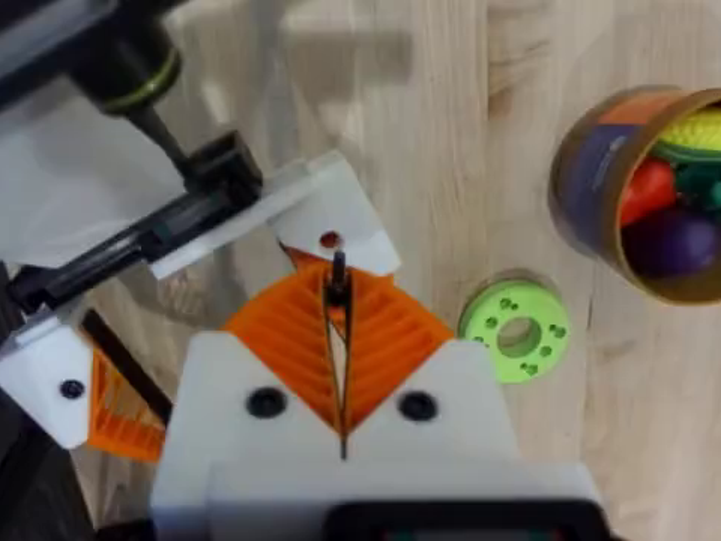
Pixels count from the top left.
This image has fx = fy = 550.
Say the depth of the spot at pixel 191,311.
roughly 41.7 centimeters
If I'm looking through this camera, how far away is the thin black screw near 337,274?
roughly 18.7 centimeters
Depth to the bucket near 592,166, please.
roughly 37.1 centimeters
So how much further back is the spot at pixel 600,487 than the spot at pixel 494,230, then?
roughly 12.1 centimeters
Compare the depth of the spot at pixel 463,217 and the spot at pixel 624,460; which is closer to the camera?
the spot at pixel 463,217
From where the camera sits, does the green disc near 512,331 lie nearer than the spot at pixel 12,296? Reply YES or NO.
NO
